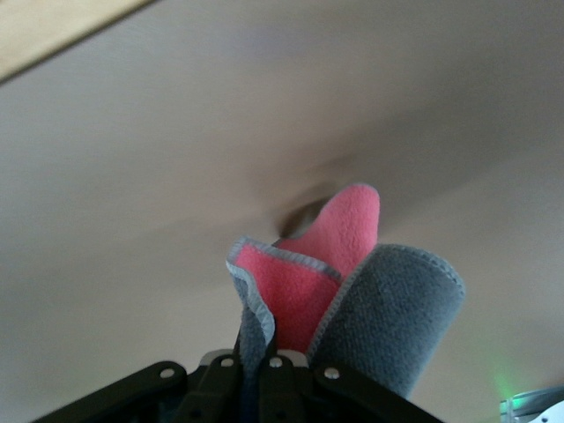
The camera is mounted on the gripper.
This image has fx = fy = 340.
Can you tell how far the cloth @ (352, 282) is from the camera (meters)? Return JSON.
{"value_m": 0.184}
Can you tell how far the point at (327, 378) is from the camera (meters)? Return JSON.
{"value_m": 0.107}
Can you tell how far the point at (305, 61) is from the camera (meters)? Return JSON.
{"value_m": 0.240}
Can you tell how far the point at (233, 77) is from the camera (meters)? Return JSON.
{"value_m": 0.243}
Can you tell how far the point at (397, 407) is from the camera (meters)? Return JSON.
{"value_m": 0.094}
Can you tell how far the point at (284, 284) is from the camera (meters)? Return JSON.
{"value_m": 0.183}
